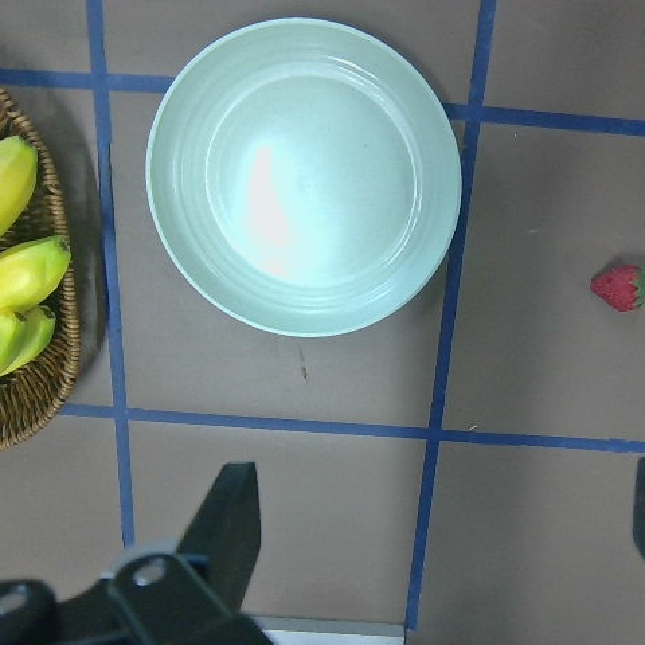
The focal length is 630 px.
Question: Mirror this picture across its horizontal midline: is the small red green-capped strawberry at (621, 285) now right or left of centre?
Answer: Right.

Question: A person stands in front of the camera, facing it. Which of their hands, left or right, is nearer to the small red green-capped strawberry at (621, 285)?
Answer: Left.

